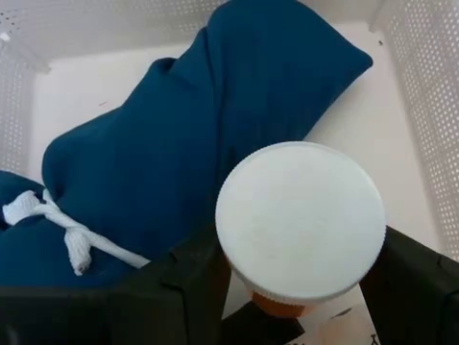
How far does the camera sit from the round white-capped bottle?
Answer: It's 8.2 centimetres away.
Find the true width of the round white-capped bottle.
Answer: It's about 4.4 centimetres across.
